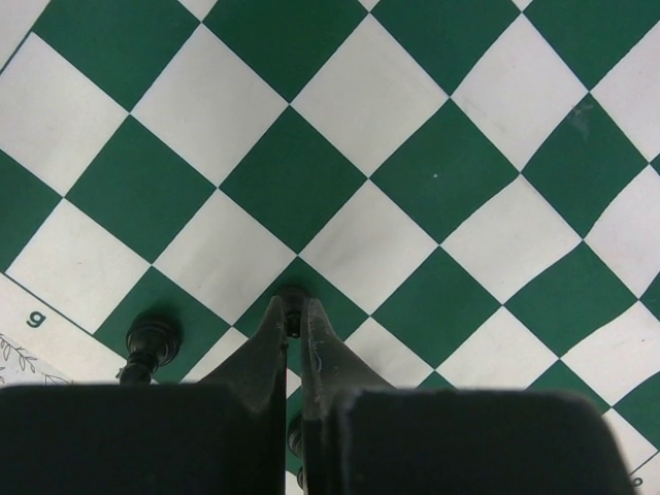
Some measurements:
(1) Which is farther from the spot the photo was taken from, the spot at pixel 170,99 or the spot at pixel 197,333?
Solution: the spot at pixel 197,333
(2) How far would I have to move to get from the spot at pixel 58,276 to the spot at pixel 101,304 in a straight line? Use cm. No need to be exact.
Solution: 2 cm
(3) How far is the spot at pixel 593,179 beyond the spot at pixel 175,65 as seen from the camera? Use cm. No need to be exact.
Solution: 3 cm
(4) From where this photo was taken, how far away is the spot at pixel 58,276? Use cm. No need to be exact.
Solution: 15 cm
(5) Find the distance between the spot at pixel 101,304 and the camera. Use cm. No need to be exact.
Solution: 16 cm
